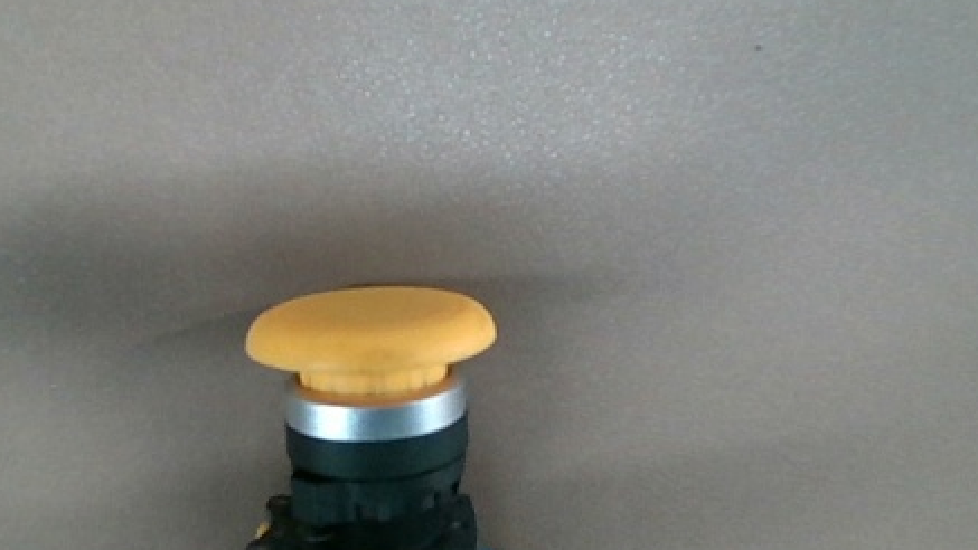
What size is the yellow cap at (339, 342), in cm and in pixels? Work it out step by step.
Real span: about 4.0 cm
Edge pixels: (247, 342), (491, 342)
Span in pixels = 491 - 247 = 244 px
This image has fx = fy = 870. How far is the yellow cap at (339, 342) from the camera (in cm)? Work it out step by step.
Depth = focal length * real span / span in pixels = 870 * 4.0 / 244 = 14.3 cm
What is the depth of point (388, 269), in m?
0.160
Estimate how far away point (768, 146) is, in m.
0.160
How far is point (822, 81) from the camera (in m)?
0.159
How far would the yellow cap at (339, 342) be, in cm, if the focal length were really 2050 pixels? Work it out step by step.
Depth = focal length * real span / span in pixels = 2050 * 4.0 / 244 = 33.6 cm
